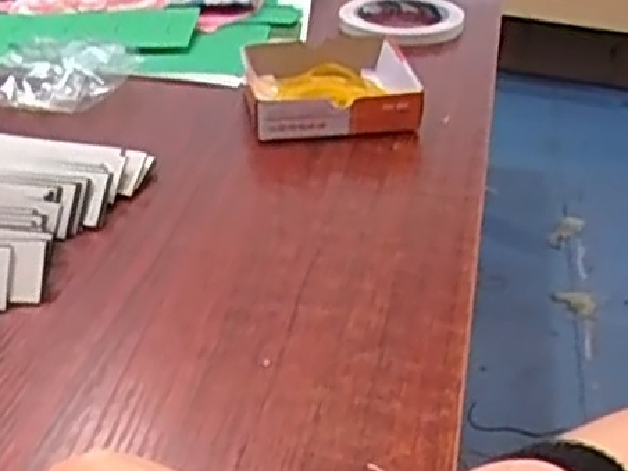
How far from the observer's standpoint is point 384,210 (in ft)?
1.837

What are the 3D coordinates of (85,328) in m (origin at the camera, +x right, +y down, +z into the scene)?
(-0.108, 0.044, 0.459)

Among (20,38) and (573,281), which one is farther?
(573,281)

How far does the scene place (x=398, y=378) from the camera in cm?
42.9

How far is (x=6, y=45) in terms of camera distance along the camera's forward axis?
2.477 ft

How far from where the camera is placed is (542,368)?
1.775 metres

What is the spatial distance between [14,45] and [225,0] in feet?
0.602

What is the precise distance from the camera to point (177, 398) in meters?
0.418

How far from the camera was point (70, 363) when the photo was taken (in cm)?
43.3

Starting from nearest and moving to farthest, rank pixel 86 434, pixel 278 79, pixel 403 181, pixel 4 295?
pixel 86 434, pixel 4 295, pixel 403 181, pixel 278 79

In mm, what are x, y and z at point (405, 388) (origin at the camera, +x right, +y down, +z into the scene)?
(39, 66, 424)

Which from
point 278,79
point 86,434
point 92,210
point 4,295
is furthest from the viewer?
point 278,79

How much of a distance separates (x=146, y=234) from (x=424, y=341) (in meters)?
0.177

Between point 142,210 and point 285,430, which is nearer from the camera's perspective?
point 285,430

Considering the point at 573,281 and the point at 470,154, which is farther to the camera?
the point at 573,281

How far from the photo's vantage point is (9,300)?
46.7 centimetres

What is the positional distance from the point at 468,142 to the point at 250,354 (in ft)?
0.892

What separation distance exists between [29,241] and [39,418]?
0.111 meters

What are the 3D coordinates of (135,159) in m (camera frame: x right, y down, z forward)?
(-0.105, -0.045, 0.574)

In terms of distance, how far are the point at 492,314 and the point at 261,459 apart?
4.876 ft

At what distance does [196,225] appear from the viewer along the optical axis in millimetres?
548

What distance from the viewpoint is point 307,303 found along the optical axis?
1.567ft

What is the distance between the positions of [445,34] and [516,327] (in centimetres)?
107.1
